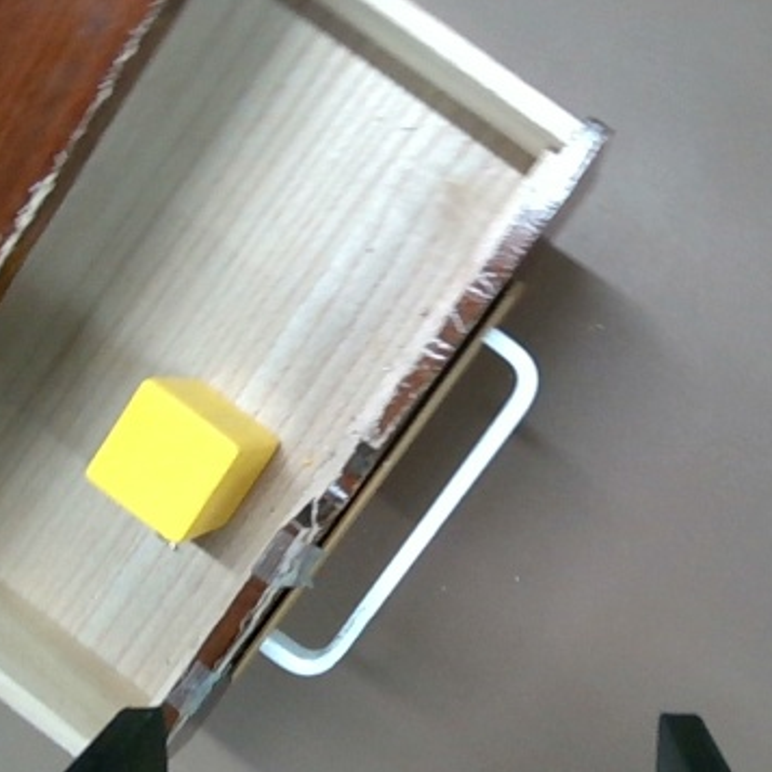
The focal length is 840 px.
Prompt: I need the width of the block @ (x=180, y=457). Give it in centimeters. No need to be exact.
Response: Looks like 6cm.

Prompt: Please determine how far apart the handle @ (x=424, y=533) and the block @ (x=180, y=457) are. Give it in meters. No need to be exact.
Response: Best guess: 0.10m.

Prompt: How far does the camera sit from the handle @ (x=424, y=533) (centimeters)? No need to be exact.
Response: Maybe 34cm.

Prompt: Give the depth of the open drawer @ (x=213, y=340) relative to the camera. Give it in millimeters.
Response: Depth: 378mm.

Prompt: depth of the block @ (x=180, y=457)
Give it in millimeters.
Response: Maybe 331mm.

